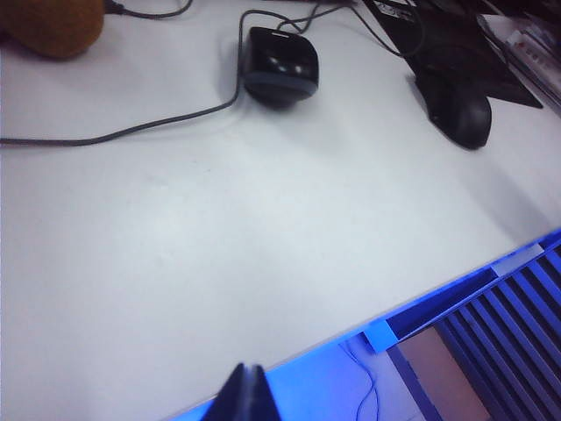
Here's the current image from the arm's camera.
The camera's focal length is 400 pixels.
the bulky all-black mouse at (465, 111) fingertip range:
375 millimeters.
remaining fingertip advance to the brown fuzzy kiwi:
179 millimeters.
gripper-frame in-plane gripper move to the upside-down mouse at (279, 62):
Right by 1 millimeter; up by 37 millimeters.
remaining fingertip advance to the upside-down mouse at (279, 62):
221 millimeters.
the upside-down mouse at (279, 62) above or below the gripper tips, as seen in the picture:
Above.
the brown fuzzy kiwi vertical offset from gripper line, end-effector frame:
Up by 62 millimeters.
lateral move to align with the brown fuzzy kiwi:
Left by 124 millimeters.
